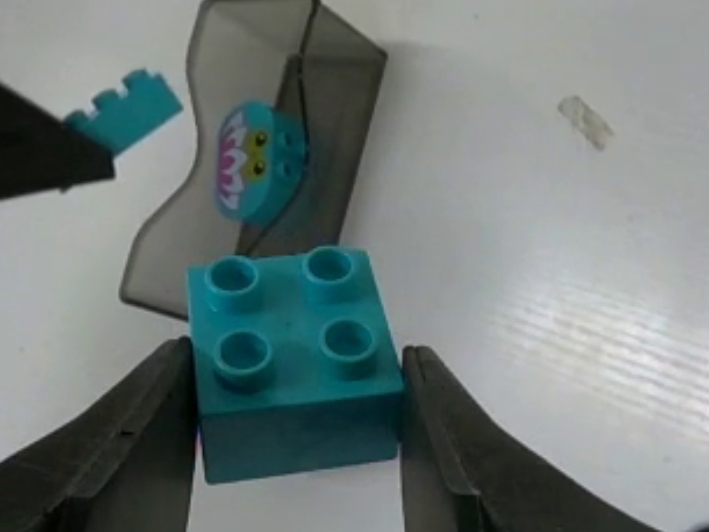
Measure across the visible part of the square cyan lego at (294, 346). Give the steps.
True size ≈ 3.8 cm
Opposite edges: (285, 255), (308, 470)
Size in pixels = sqrt((308 - 285)^2 + (470 - 255)^2) = 216 px
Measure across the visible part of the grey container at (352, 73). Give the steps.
True size ≈ 8.4 cm
Opposite edges: (196, 141), (352, 186)
Size in pixels = sqrt((352 - 196)^2 + (186 - 141)^2) = 162 px
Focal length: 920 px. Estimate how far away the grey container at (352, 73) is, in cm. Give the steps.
Depth = focal length * true size / size in pixels = 920 * 8.4 / 162 = 47.7 cm
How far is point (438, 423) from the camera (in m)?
0.107
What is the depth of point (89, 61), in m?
0.629
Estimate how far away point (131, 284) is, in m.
0.449
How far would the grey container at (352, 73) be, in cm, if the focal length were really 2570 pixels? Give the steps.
Depth = focal length * true size / size in pixels = 2570 * 8.4 / 162 = 133.3 cm
